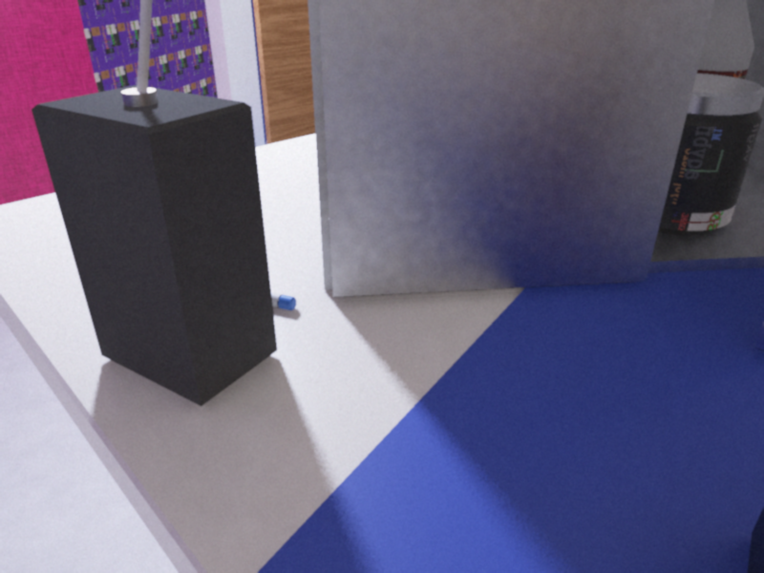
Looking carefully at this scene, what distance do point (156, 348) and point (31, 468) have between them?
46.97 inches

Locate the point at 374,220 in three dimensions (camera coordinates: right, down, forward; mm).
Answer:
(-4, -38, 338)

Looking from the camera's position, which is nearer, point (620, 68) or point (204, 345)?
point (204, 345)

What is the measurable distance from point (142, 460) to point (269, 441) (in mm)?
53

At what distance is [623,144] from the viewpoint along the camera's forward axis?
0.33m

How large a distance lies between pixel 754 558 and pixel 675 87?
0.23 metres

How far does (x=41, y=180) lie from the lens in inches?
81.89

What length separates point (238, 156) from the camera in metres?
0.25

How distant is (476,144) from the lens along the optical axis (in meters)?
0.32

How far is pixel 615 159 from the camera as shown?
335 mm

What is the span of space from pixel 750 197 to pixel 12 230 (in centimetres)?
59.2

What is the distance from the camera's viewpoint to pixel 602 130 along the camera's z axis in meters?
0.33

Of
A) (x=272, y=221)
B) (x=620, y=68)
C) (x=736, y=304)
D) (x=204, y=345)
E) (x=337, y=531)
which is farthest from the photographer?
(x=272, y=221)

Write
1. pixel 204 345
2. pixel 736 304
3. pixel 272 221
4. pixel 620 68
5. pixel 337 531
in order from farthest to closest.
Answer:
pixel 272 221, pixel 736 304, pixel 620 68, pixel 204 345, pixel 337 531

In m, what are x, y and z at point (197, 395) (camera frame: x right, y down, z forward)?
(-0.085, 0.050, 0.273)

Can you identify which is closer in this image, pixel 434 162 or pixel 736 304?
pixel 434 162

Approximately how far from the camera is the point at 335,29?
0.943 ft

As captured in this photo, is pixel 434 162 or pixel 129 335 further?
pixel 434 162

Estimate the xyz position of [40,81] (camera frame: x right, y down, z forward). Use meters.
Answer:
(-1.135, -0.681, 1.970)

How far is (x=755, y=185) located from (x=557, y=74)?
312mm

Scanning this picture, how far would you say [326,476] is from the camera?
0.793 feet

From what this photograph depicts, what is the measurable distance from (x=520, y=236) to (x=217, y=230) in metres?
0.18

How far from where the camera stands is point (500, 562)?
0.21 m
